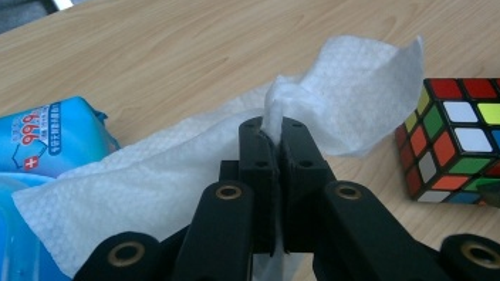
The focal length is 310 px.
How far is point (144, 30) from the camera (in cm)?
31.7
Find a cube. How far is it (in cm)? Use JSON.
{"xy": [473, 136], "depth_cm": 15.6}
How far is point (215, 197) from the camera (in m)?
0.070
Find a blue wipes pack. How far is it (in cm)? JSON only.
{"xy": [26, 136], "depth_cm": 15.9}
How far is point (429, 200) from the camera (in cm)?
19.2
